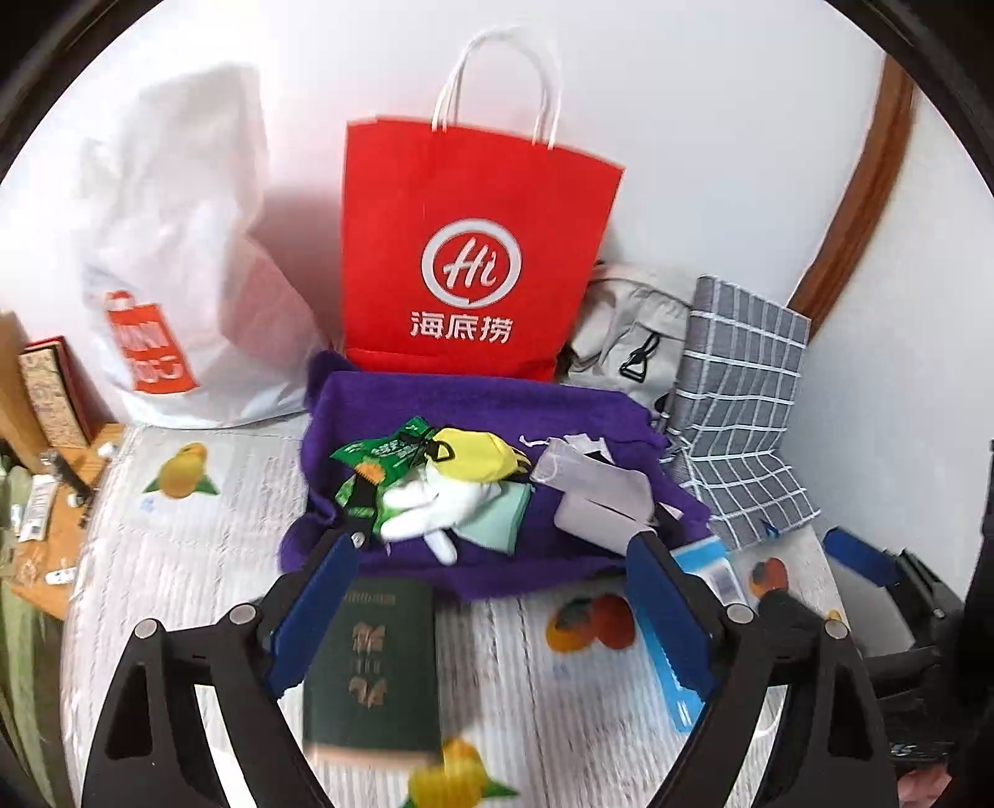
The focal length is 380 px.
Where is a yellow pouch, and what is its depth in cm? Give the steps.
Location: (474, 460)
Edges: (475, 483), (481, 432)
Size in the image = √((481 − 475)² + (483 − 432)²) = 51 px
Actual size ≈ 3.7 cm
Depth = focal length × actual size / size in the image = 380 × 3.7 / 51 = 27.6 cm
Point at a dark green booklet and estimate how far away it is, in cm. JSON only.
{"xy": [372, 659], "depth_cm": 17.9}
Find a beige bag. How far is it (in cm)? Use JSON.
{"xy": [633, 335], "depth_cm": 40.3}
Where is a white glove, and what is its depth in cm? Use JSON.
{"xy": [429, 504], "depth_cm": 27.1}
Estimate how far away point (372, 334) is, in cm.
35.1
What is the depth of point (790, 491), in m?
0.41
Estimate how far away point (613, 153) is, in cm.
32.8
